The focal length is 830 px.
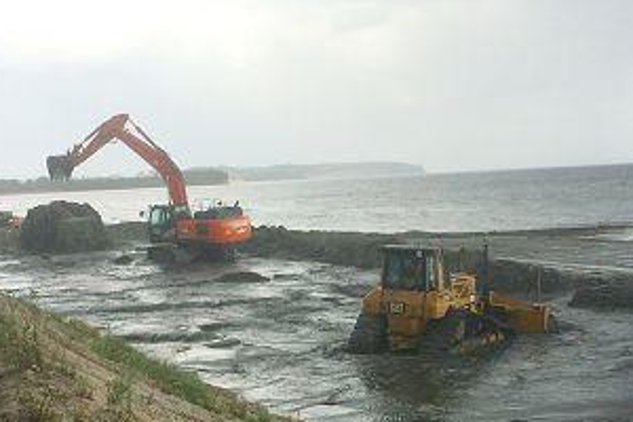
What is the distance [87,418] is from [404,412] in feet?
30.5

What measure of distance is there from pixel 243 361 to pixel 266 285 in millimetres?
14082

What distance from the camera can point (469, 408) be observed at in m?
15.5

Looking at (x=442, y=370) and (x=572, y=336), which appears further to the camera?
(x=572, y=336)

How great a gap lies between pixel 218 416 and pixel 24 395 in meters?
3.17

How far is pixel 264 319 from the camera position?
25585 mm

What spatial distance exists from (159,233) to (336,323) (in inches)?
817

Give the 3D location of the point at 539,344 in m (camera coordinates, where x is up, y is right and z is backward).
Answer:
(-3.50, 5.77, -21.56)

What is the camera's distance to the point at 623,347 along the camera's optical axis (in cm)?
2144

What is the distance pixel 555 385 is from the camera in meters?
17.5

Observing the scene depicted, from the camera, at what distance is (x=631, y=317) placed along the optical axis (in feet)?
84.0

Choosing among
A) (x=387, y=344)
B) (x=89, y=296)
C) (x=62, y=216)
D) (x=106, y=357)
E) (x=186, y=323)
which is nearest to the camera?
(x=106, y=357)

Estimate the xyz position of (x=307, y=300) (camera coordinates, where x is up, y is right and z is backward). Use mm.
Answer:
(-3230, -348, -29545)

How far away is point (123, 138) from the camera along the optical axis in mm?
41266

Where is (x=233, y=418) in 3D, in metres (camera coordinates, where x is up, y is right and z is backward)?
(-2.65, -1.06, -10.34)

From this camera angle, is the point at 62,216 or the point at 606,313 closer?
the point at 606,313

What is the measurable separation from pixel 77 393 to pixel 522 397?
1097 cm

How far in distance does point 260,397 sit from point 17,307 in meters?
5.02

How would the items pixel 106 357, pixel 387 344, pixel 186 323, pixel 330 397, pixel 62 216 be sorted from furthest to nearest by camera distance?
pixel 62 216 → pixel 186 323 → pixel 387 344 → pixel 330 397 → pixel 106 357

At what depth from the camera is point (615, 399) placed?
1624cm

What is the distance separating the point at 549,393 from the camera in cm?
1676

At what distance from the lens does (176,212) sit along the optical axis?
141 feet

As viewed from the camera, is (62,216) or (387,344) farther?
(62,216)
